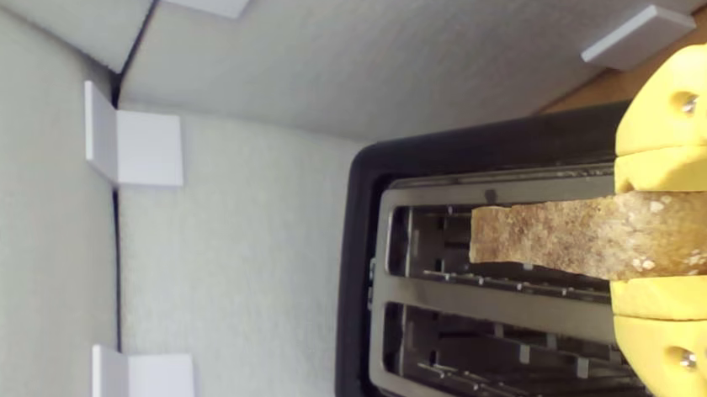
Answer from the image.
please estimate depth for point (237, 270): Approx. 58.6 cm
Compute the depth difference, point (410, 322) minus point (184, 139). Approx. -11.0 cm
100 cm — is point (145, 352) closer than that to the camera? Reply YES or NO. YES
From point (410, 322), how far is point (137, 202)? Approx. 26.7 cm
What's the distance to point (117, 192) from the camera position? Approx. 55.2 cm
